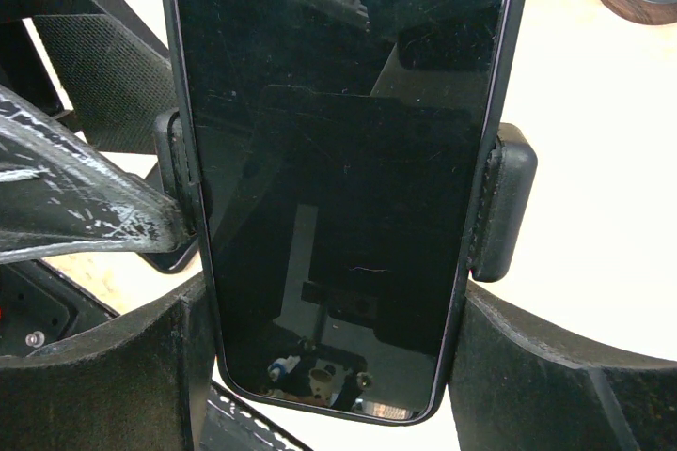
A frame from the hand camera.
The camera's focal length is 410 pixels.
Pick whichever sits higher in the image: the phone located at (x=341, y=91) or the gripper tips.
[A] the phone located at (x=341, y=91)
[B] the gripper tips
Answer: A
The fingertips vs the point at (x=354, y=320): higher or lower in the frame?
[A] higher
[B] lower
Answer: A
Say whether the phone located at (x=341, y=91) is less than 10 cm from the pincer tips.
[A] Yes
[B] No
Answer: A
